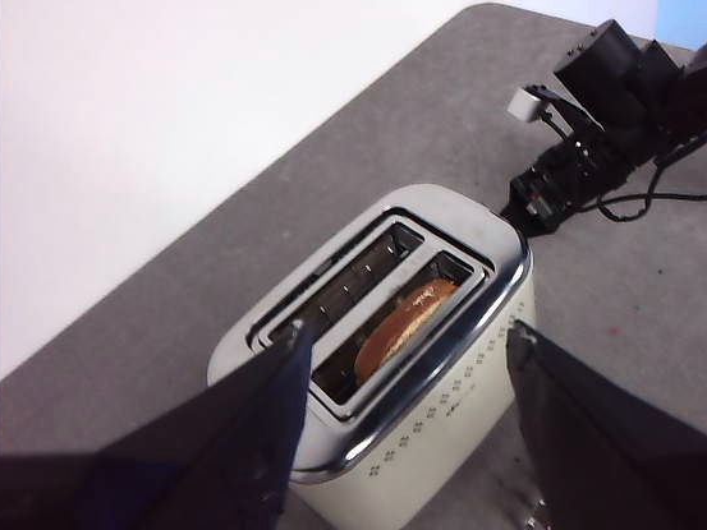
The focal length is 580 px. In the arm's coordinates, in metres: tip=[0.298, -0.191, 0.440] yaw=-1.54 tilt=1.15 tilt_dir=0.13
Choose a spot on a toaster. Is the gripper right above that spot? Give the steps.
Toaster: at (414, 455)
Spot straight below the gripper: below the picture
Error right in the picture ≈ -0.067 m
Error up in the picture ≈ 0.111 m
Picture right, in the arm's axes = (cos(yaw), sin(yaw)) = (cos(-1.54), sin(-1.54)) = (0.031, -1.000)
Picture up, in the arm's axes = (-sin(yaw), cos(yaw)) = (1.000, 0.031)
Move = error right × picture right + error up × picture up = -0.067 × (0.031, -1.000) + 0.111 × (1.000, 0.031) = (0.109, 0.070) m
Goal = tip + move = (0.298, -0.191) + (0.109, 0.070) = (0.407, -0.121) m
Length of the move = √(0.109² + 0.070²) = 0.130 m
Lined up (within 0.02 m)? 0.130 ≥ 0.02, so no
